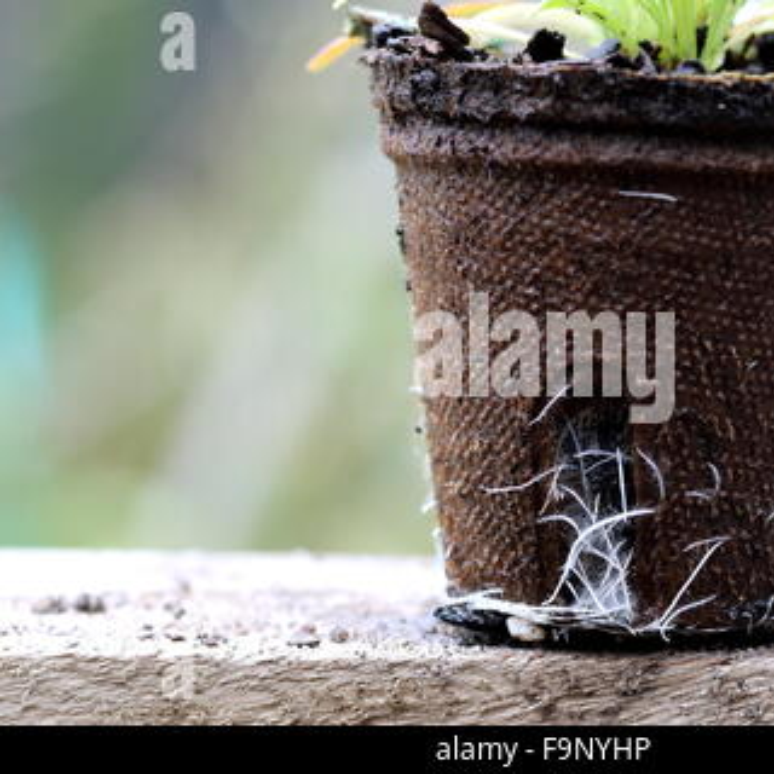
Does the fiber pot rim seen at (x=654, y=97) fall at a range of less than 70cm from the camera? Answer yes or no. -> Yes.
What's the camera's distance to point (x=671, y=666)? Answer in cm. Reply in plain English. -> Estimated at 35.5cm.
Estimate how far from the lens the biodegradable peat pot seen at (x=688, y=250) is. Answer in cm. Reply in plain English. -> 35.1cm.
What is the distance between the biodegradable peat pot seen at (x=688, y=250) and the fiber pot rim seen at (x=654, y=97), measured point to point? Answer in cm. Reply in plain English. -> Around 2.2cm.
Compute the norm of the vector from point (x=753, y=315) to point (x=743, y=472). Answer in cm. Reply in plain English. -> approx 2.3cm
How far is point (x=760, y=513) from me, looking through this camera? Answer in cm. Reply in plain English. -> Point (x=760, y=513) sits about 36.2cm away.
Between point (x=760, y=513) and point (x=671, y=666), what's the distance? Answer in cm. Reply in plain English. -> Just about 2.6cm.
